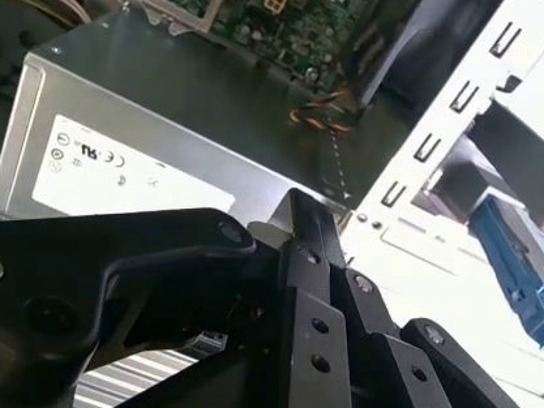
Q1. Which of the point at <489, 317> and the point at <196, 110> is the camera farther from?
A1. The point at <489, 317>.

Q2. What's the length of the vector from the point at <265, 121> to the point at <318, 21>?
A2. Around 9.8 cm.

Q3. How far back from the lens is the point at <265, 121>?
A3. Around 26.4 cm.

Q4. How far away from the viewer does the point at <12, 301> sit?
A4. Around 6.9 cm.

Q5. What depth does the camera see the point at <318, 21> at?
A5. Around 32.3 cm.

